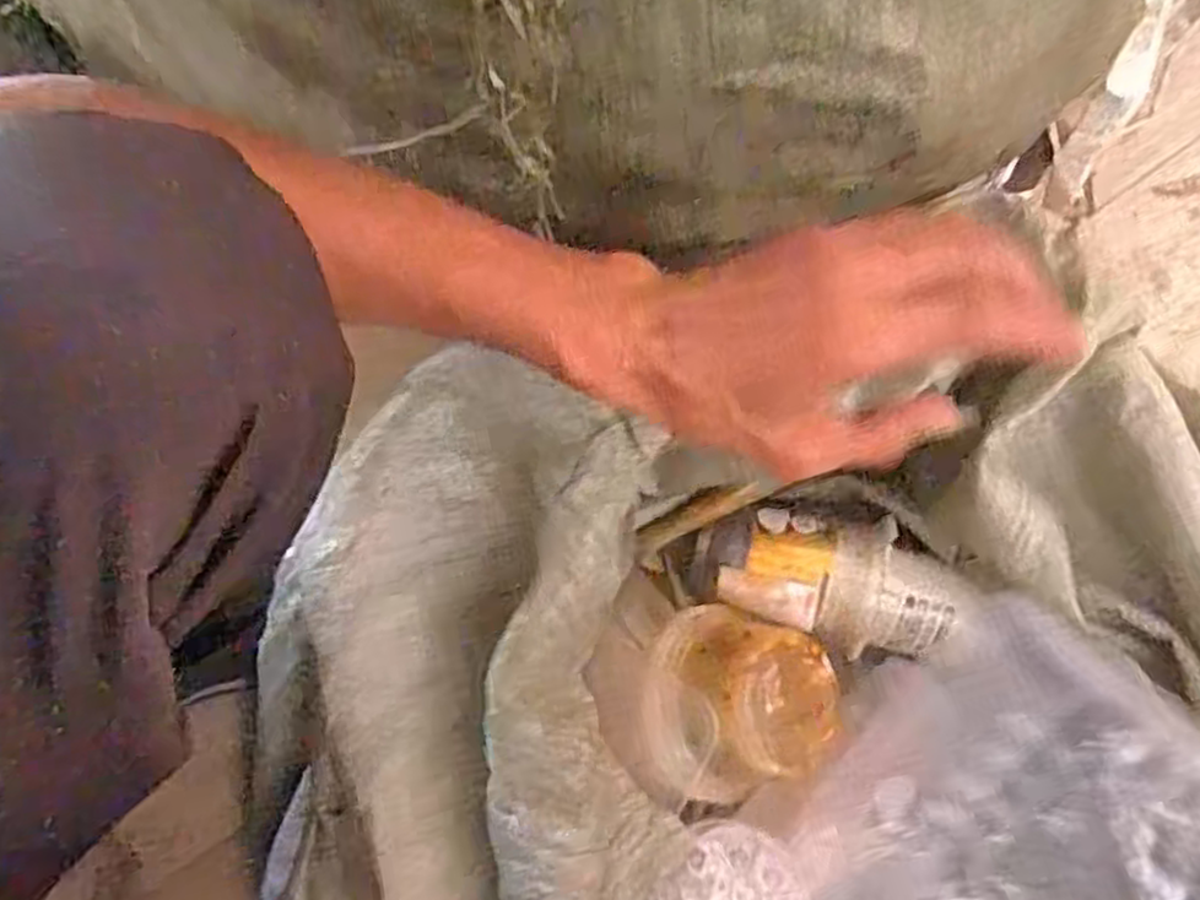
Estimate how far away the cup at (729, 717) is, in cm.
50.5
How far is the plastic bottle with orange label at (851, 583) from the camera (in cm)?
55.2
